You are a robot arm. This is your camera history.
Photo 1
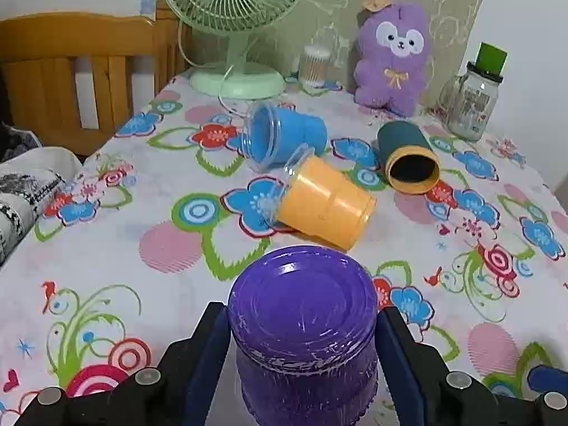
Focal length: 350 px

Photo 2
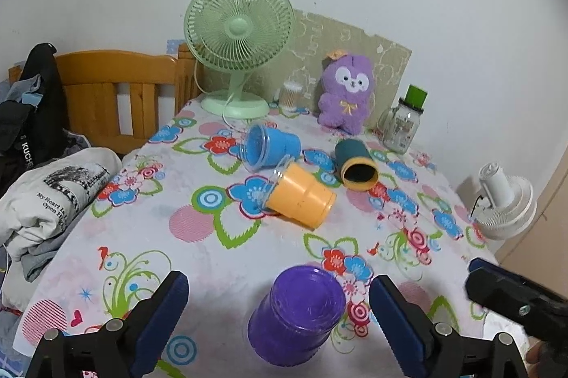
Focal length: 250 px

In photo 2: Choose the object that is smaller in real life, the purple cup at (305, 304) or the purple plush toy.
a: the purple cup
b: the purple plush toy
a
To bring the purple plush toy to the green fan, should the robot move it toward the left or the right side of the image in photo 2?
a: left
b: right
a
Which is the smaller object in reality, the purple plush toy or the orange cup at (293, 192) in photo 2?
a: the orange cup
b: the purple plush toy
a
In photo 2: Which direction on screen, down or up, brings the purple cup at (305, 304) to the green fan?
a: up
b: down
a
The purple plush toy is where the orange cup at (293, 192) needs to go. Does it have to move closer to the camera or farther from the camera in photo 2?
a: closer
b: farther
b
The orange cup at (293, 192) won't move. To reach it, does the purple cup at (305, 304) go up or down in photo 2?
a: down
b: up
b
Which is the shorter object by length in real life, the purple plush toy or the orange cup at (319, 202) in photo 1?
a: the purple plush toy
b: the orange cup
b
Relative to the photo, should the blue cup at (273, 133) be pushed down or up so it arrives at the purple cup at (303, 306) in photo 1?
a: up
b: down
b
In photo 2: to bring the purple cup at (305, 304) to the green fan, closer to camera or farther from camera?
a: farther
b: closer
a
